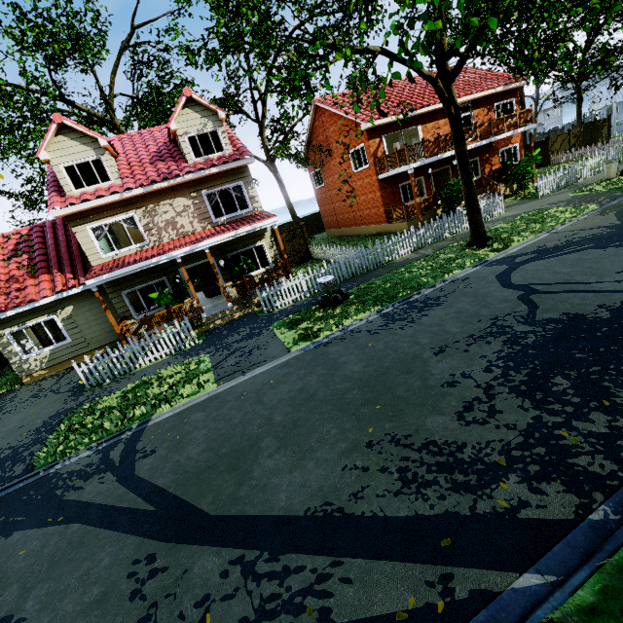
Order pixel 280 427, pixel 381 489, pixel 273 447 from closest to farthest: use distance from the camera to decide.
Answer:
pixel 381 489
pixel 273 447
pixel 280 427

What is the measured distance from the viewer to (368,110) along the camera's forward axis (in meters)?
19.1

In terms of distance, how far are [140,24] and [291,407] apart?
3343 centimetres

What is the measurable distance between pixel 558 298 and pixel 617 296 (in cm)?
100

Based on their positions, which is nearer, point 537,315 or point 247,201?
point 537,315

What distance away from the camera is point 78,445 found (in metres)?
7.95

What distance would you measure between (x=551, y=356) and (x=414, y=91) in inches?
880

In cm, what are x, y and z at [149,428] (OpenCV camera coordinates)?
(-399, 289, 767)

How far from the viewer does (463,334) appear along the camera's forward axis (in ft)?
23.6

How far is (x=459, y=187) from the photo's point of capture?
18500 millimetres

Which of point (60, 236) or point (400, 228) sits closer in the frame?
point (60, 236)

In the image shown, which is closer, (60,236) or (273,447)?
(273,447)

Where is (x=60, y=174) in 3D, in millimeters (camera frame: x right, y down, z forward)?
(-10033, -5475, 12469)

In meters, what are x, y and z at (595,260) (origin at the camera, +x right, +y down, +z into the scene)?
(7.82, -1.41, 8.59)

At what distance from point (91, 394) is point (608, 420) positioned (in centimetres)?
1332

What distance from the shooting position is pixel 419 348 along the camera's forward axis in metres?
7.20

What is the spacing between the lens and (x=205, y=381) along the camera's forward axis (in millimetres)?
9109

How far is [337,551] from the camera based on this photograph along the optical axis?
369cm

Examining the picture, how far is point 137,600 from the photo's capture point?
12.7 ft

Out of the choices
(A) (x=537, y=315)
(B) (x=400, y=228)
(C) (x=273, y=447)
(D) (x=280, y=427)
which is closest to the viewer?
(C) (x=273, y=447)

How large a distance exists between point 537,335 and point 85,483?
973 cm

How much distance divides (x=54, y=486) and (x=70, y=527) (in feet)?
6.03

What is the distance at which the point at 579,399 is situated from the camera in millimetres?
4598
